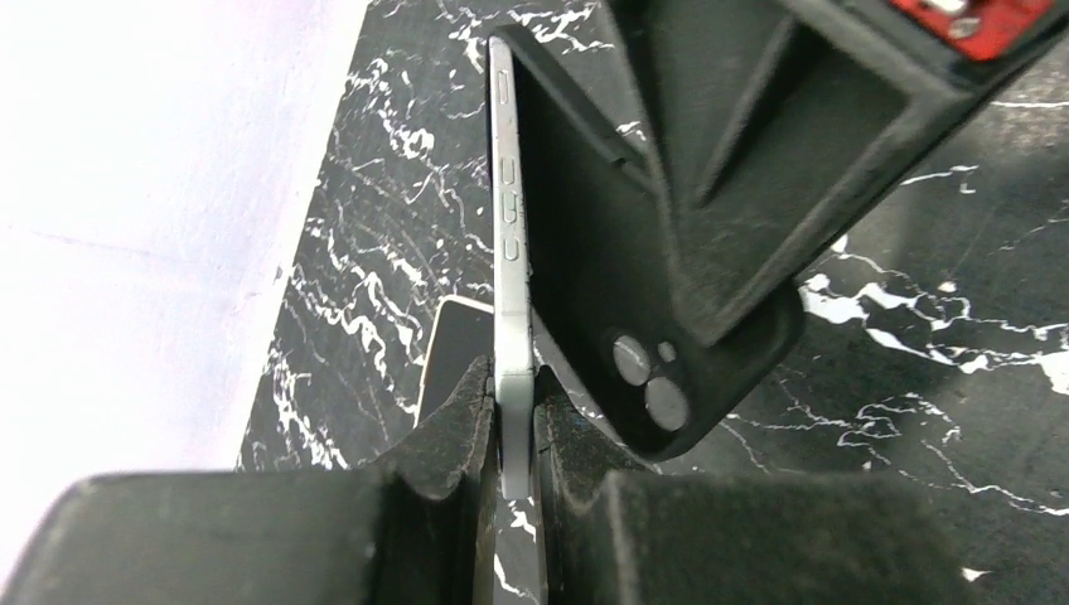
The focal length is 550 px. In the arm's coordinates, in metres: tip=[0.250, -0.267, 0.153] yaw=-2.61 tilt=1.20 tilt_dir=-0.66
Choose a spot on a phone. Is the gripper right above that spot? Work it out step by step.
Phone: pixel (513, 352)
Spot straight below the gripper: (600, 377)
Error right in the image ≈ 0.027 m (measured parallel to the ground, though from here the point appears left of the landing spot)
Error up in the image ≈ 0.002 m
Image right, in the arm's axes = (cos(yaw), sin(yaw)) = (cos(-2.61), sin(-2.61)) = (-0.862, -0.507)
Image up, in the arm's axes = (-sin(yaw), cos(yaw)) = (0.507, -0.862)
Move = error right · image right + error up · image up = 0.027 · (-0.862, -0.507) + 0.002 · (0.507, -0.862) = (-0.022, -0.015) m
Goal = tip + move = (0.250, -0.267) + (-0.022, -0.015) = (0.228, -0.282) m
Length of the move = √((-0.022)² + (-0.015)²) = 0.027 m
Lined up (within 0.02 m)? 0.027 ≥ 0.02, so no
